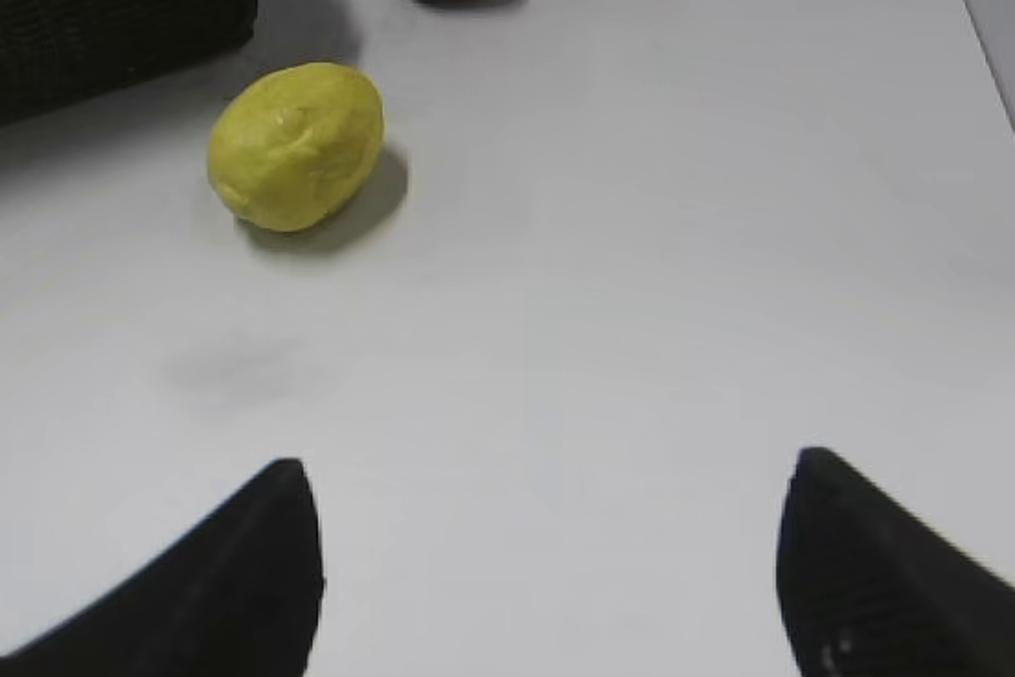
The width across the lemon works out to 9.1 centimetres.
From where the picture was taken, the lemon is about 40.3 centimetres away.
